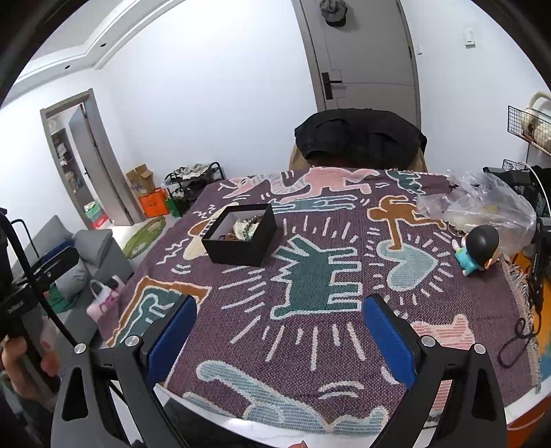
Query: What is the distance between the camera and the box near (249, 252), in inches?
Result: 14.1
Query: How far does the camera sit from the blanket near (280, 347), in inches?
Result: 9.8
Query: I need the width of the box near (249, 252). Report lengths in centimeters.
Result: 13.1
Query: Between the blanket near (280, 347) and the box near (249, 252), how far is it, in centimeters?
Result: 16.7
